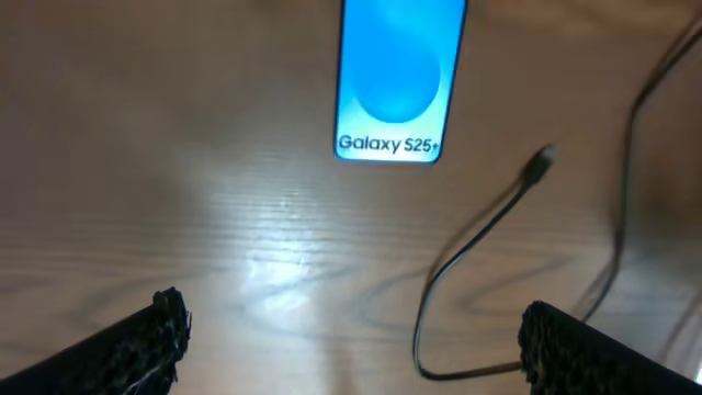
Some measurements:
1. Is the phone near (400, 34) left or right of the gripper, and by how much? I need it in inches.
Should be 1.1 inches right.
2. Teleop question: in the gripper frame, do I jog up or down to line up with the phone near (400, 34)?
Shift up.
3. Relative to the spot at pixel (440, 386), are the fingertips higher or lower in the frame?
The fingertips are higher in the frame.
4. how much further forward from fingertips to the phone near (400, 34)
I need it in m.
The phone near (400, 34) is 0.162 meters ahead.
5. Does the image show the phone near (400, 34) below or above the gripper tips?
In the image, the phone near (400, 34) is above the gripper tips.
